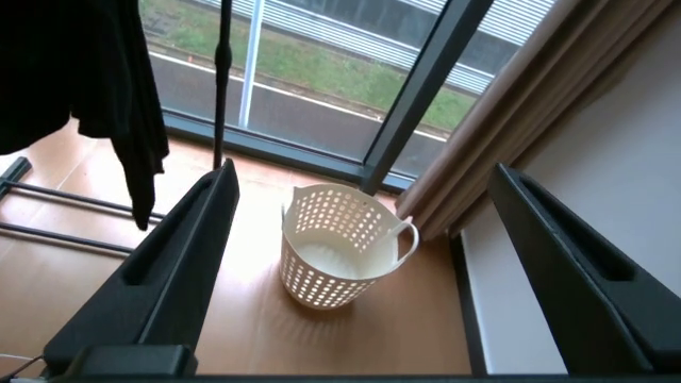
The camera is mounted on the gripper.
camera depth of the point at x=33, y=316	1.0 metres
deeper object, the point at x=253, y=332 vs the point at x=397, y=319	the point at x=397, y=319
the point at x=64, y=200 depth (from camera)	1.3 metres
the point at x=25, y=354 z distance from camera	1.0 metres
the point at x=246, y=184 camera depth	1.5 metres
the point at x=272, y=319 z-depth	1.2 metres
